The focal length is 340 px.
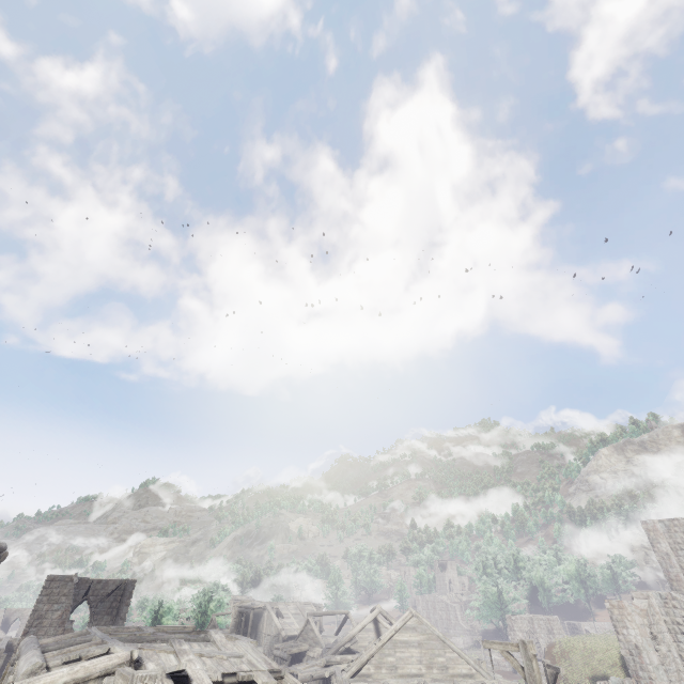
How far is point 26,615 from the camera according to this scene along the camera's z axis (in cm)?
6806

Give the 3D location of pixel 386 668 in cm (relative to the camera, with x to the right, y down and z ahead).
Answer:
(253, 1863, 1952)

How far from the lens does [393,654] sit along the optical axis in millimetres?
19891

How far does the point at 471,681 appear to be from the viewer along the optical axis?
19.6 m

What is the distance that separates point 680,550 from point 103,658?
4527 cm

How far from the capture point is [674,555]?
31.9 meters

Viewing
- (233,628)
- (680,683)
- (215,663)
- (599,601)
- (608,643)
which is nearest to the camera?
(215,663)

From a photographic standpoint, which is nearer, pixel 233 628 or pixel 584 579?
pixel 233 628

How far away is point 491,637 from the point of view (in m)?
61.3

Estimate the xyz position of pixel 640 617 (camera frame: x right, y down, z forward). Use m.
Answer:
(20.59, 18.97, 23.58)

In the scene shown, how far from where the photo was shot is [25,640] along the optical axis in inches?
519

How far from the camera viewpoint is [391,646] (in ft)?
66.0

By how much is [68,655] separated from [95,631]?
5672 mm

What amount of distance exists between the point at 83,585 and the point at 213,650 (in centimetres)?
2630

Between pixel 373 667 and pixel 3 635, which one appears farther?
pixel 3 635

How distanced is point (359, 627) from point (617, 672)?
739 inches

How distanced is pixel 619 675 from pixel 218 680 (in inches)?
1228

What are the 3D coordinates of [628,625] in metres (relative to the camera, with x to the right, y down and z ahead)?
(18.29, 18.08, 21.80)

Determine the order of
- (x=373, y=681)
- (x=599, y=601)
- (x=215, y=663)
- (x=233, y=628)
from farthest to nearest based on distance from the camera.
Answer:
(x=599, y=601)
(x=233, y=628)
(x=373, y=681)
(x=215, y=663)

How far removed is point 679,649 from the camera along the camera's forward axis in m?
23.4

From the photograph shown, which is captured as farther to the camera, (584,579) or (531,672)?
(584,579)

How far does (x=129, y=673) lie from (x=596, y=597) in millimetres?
100577

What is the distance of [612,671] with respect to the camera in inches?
984
